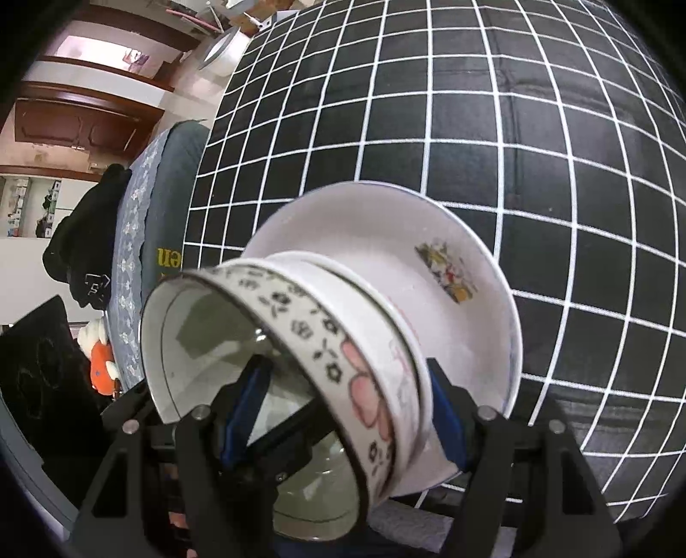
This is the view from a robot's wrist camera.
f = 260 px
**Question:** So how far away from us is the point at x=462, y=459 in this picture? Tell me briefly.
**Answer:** Approximately 0.062 m.

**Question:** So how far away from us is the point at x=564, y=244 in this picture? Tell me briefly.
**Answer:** Approximately 0.091 m.

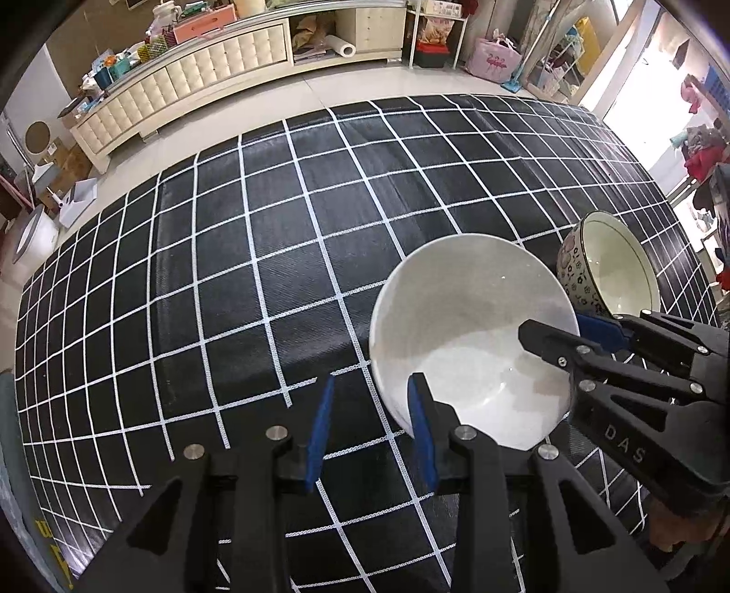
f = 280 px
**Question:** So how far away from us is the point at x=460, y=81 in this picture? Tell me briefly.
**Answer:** Approximately 1.051 m.

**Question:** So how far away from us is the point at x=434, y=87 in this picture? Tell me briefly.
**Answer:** Approximately 1.002 m.

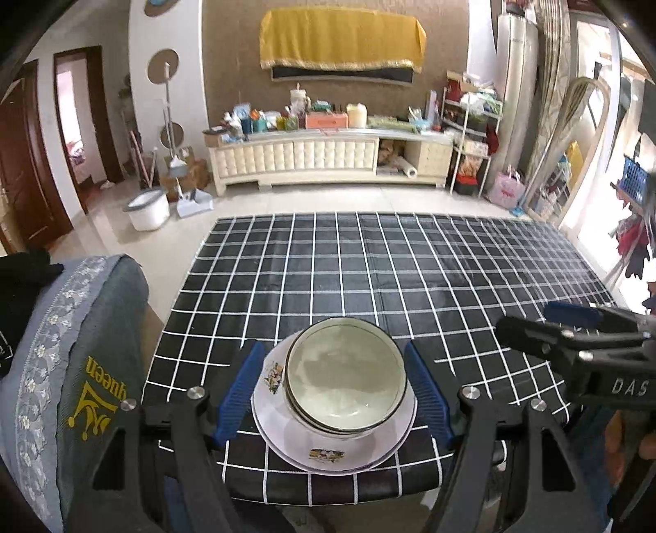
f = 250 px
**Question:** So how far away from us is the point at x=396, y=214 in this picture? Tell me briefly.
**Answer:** Approximately 0.587 m.

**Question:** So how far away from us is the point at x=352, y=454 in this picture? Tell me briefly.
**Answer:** Approximately 0.203 m.

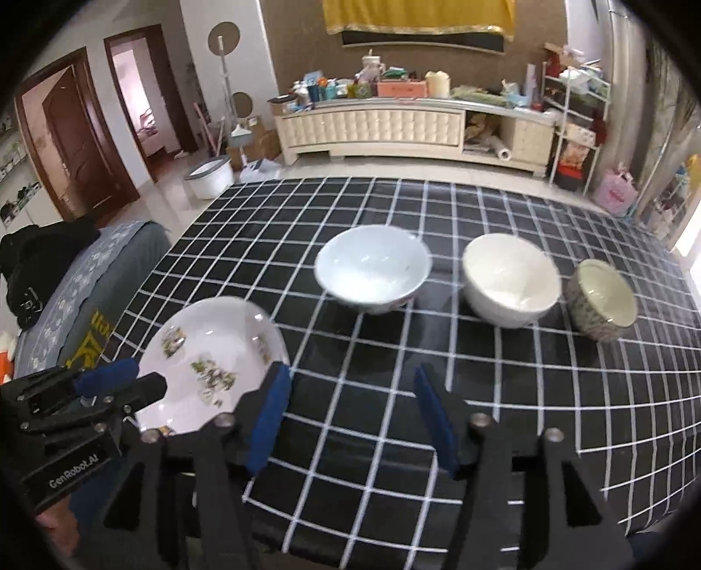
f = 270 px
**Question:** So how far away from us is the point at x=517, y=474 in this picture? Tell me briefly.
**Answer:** Approximately 0.153 m.

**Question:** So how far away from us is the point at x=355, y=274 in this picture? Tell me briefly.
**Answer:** Approximately 0.302 m.

